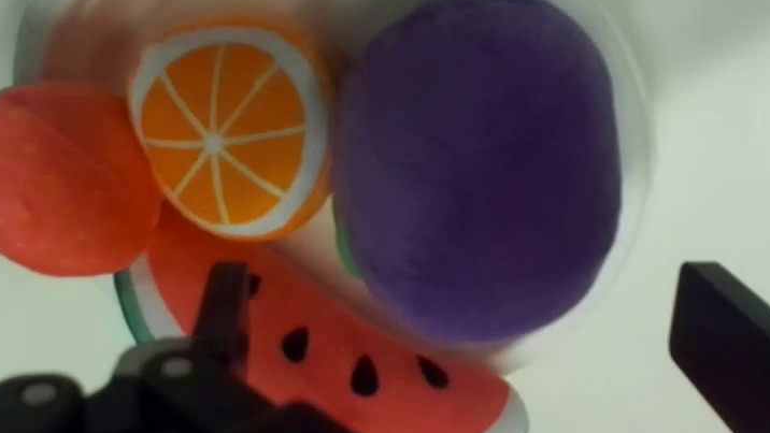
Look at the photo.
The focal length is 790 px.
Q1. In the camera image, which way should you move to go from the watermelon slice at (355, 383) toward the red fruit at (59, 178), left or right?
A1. left

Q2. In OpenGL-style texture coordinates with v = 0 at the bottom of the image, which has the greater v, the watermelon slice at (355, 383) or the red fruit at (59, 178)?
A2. the red fruit

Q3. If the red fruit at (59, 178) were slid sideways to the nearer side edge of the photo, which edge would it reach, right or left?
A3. left

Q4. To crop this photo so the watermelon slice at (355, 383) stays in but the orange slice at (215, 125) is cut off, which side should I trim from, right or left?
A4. left

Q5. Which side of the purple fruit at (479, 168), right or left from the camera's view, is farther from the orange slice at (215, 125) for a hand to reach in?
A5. right

